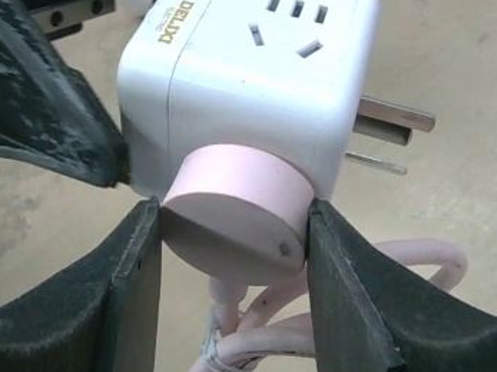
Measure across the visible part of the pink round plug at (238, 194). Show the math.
Actual size ≈ 3.2 cm
Opposite edges: (227, 279), (245, 147)
Apparent size = √((245 − 227)² + (279 − 147)²) = 133 px
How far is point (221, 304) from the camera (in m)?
0.156
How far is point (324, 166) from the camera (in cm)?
14.2
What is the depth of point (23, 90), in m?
0.149
